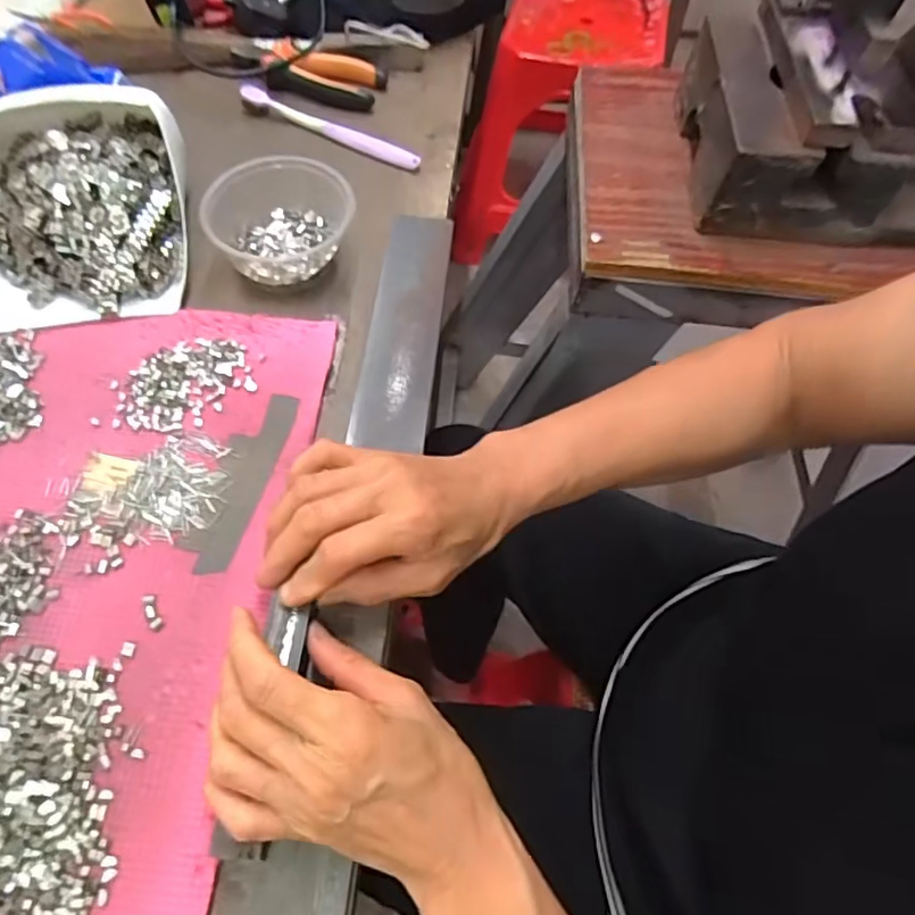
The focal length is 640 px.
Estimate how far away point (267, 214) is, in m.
0.448
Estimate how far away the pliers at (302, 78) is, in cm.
60.6
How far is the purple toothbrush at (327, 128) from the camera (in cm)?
56.2
